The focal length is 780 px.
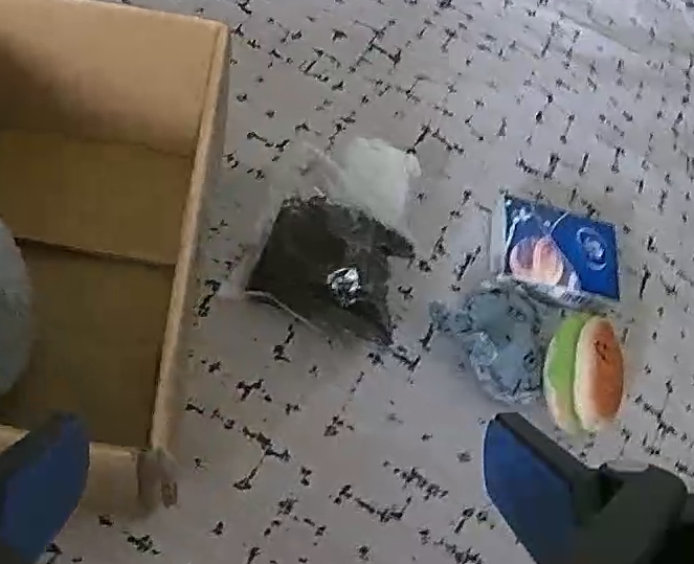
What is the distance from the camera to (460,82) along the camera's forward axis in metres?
0.486

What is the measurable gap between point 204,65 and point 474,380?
0.197m

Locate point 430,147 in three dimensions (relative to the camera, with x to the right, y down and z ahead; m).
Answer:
(0.049, -0.078, 0.448)

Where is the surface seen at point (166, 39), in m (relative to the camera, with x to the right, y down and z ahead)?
(-0.080, -0.108, 0.330)

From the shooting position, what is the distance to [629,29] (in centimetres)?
61.0

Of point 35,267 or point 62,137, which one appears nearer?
point 35,267

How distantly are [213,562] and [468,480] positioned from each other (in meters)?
0.121

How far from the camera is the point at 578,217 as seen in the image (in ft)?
1.392

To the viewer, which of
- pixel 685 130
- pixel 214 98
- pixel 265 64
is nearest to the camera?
pixel 214 98

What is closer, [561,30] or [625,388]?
[625,388]

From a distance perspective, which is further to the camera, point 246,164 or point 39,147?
point 246,164

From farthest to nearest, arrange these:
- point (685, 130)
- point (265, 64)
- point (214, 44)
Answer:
1. point (685, 130)
2. point (265, 64)
3. point (214, 44)

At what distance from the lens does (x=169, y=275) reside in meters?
0.356

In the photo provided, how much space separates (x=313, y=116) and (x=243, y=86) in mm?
46

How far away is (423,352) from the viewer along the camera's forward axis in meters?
0.378

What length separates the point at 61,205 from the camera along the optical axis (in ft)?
1.174

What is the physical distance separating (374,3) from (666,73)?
24.9cm

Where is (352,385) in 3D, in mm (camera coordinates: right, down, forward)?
(3, 48, 358)

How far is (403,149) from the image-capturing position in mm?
440

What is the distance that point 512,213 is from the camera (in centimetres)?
41.4

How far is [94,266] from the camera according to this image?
0.348 metres

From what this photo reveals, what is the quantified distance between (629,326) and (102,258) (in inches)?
11.34

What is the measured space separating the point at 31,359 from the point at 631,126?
1.383 ft
